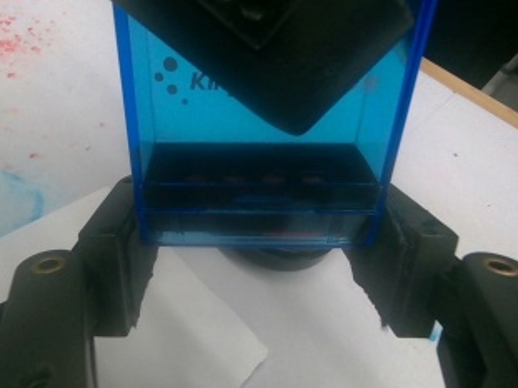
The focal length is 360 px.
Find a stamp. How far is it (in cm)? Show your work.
Pixel: (260, 139)
Opposite edges: (127, 119), (405, 119)
Size in the image = 405 - 127 = 278 px
Physical size: about 5.2 cm
Distance = focal length * physical size / size in the image = 360 * 5.2 / 278 = 6.7 cm
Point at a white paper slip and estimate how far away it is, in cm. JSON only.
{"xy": [202, 330], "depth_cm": 14.3}
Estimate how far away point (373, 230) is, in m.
0.079
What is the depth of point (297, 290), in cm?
16.5
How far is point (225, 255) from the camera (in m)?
0.168
